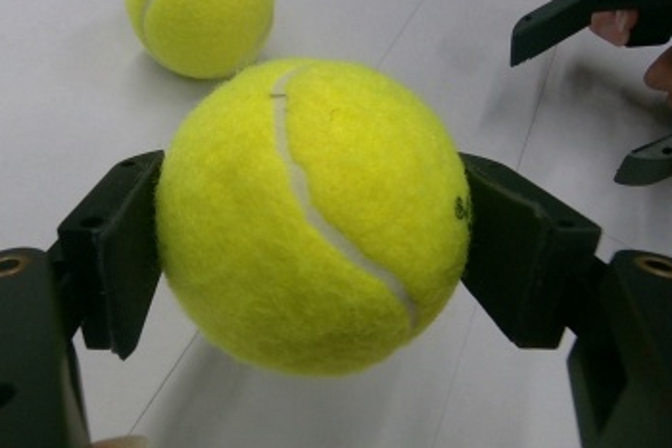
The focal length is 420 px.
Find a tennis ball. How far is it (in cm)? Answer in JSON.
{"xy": [313, 200], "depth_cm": 7.3}
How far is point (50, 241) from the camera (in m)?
0.158
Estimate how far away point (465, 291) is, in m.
0.180
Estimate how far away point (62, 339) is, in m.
0.059
